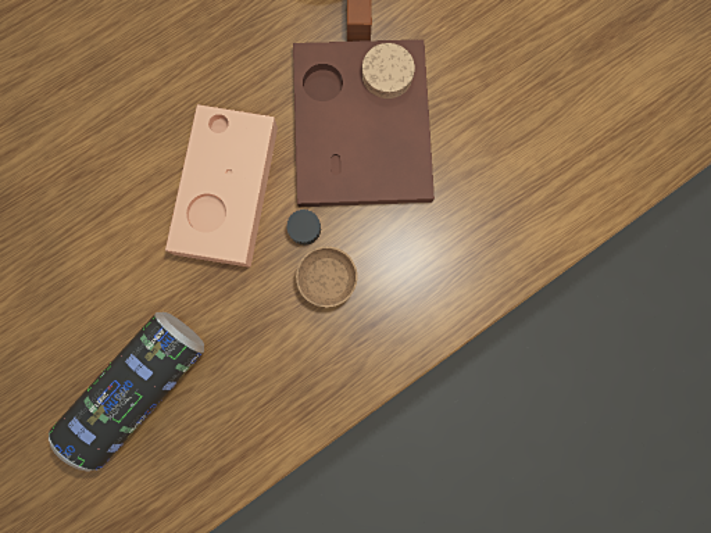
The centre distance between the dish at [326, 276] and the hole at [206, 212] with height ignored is 122 mm.
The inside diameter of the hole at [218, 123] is 18 mm.
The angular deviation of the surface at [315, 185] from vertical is 90°.
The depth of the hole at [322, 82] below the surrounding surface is 12 mm.
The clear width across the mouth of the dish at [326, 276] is 52 mm.
